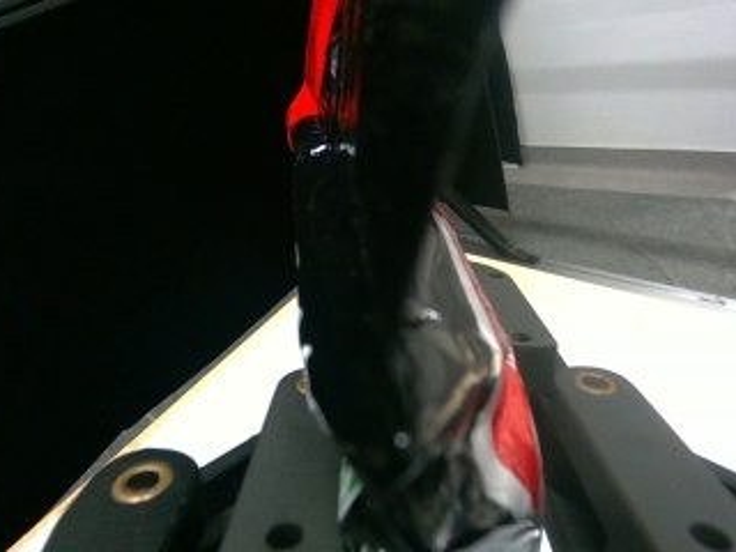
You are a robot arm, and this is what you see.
Q: What's the distance between point 63,339 and point 594,74 (feet)?
A: Just about 5.4 feet.
Q: Would you say point 594,74 or point 686,380 is farther from the camera?
A: Point 594,74 is deeper.
Q: How far back from the lens is point 702,141 (feet)?
A: I'd estimate 4.9 feet.
Q: whether point 594,116 is farther from the viewer than point 63,339
(Y/N)
A: Y
Q: Tell me the depth offset from point 83,274 to point 502,86. (in feet)
A: 3.2 feet farther.
